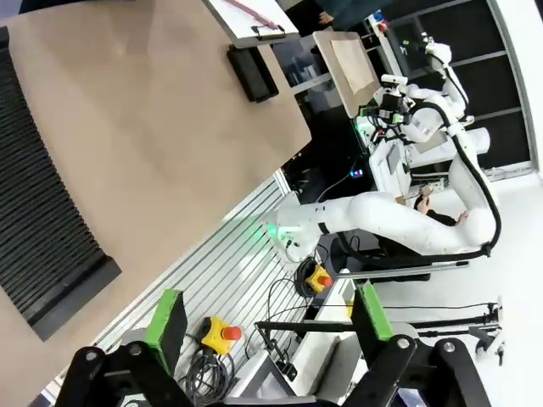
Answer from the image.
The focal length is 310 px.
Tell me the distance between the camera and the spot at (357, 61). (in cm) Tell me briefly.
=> It's about 224.3 cm away.
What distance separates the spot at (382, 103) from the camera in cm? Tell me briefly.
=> It's about 86.7 cm away.
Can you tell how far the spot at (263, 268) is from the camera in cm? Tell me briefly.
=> Around 100.3 cm.
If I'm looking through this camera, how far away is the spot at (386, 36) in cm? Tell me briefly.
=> About 407.3 cm.
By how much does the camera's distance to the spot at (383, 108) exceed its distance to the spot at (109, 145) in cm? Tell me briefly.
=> Around 37.1 cm deeper.
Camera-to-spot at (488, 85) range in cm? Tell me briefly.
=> I'd estimate 354.7 cm.
